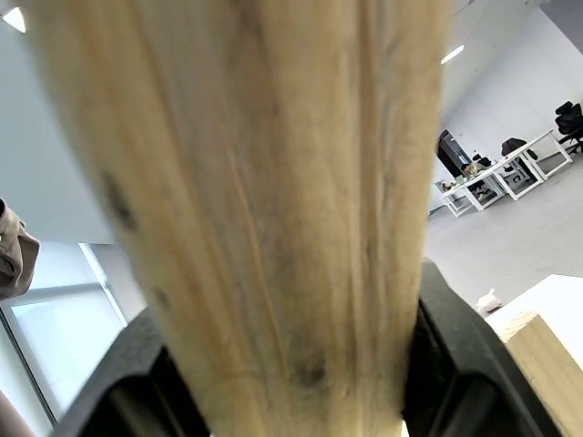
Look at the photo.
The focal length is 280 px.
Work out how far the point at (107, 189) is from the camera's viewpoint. The camera sees the point at (107, 189) at a depth of 2.4 inches.
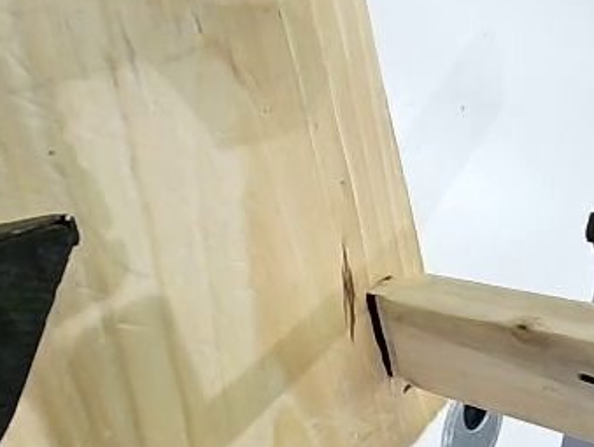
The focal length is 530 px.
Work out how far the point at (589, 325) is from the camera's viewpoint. The camera sees the point at (589, 325) at a depth of 6.6 inches.
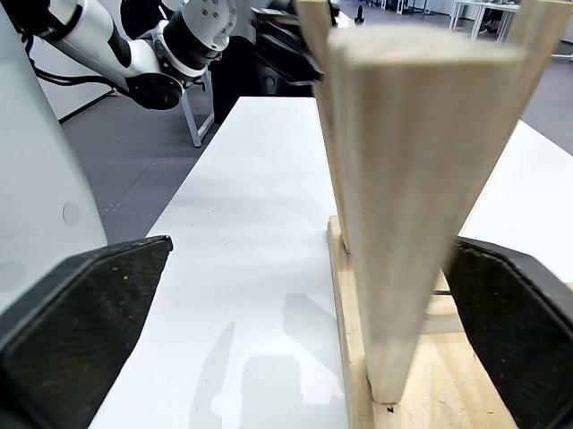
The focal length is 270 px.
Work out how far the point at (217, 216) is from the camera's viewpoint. The camera sees the point at (217, 216) at a depth of 14.7 inches.
